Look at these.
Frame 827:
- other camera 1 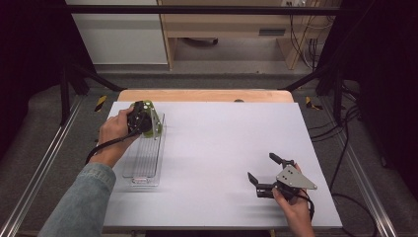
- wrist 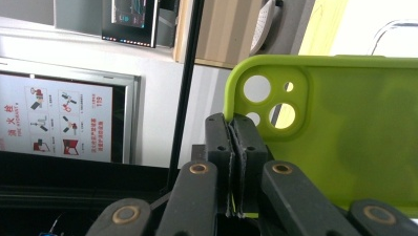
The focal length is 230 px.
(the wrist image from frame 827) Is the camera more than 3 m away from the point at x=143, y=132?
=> no
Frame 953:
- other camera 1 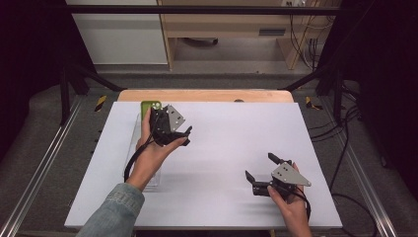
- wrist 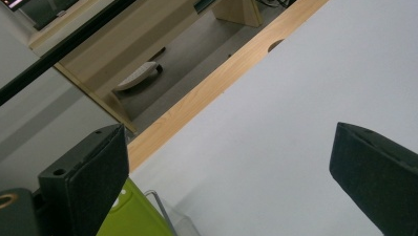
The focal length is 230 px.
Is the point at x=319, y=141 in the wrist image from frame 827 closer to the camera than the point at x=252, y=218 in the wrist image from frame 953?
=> yes
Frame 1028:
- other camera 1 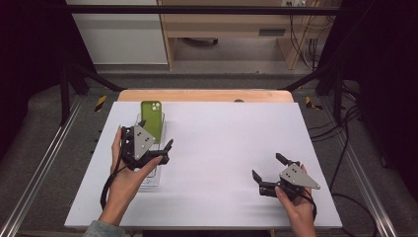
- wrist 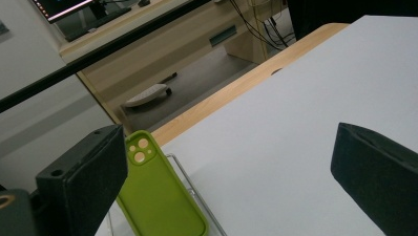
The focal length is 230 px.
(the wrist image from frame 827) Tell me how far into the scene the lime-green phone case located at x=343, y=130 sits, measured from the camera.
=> 0.127 m
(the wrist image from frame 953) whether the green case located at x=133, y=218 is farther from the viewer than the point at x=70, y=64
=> no
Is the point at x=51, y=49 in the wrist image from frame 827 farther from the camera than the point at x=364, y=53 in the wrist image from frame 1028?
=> yes
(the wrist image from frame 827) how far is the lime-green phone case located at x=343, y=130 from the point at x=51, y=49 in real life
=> 1.322 m
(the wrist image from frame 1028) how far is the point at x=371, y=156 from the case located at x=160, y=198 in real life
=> 0.245 m
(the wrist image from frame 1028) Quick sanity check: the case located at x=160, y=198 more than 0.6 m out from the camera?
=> no
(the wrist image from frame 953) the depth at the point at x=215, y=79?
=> 0.457 m
